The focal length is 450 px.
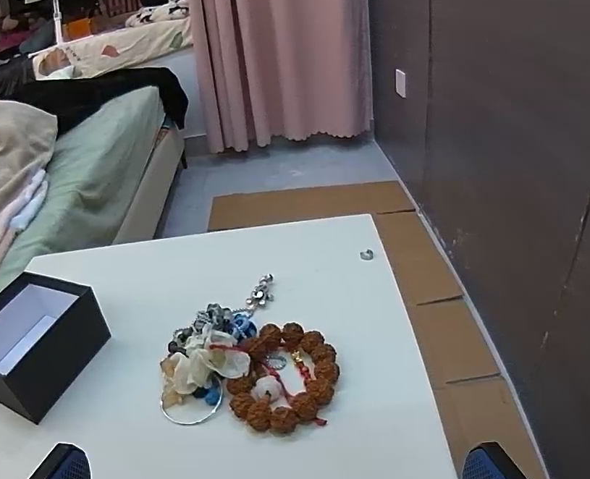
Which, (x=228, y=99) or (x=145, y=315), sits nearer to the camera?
(x=145, y=315)

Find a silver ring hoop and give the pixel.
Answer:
(192, 409)

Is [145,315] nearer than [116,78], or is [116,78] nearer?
[145,315]

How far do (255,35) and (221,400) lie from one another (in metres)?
1.613

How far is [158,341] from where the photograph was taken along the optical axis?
0.377 m

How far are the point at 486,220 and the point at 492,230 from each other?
32 mm

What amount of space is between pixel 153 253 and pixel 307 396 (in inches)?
11.28

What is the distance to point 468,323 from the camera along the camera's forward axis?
97.1 cm

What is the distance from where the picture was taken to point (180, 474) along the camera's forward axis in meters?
0.260

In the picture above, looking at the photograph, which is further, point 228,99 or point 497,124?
point 228,99

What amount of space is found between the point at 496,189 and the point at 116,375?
2.643 feet

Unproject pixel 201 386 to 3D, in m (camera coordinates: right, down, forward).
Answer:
(-0.069, 0.107, 0.313)

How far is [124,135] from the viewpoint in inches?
40.97

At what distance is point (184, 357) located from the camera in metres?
0.314

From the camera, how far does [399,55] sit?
140.6 cm

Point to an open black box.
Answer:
(30, 344)

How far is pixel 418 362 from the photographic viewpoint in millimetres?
324

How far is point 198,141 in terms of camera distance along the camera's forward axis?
192.5 cm

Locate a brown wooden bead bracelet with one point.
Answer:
(287, 380)

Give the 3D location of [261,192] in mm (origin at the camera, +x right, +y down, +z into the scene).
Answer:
(-119, -174, 1624)
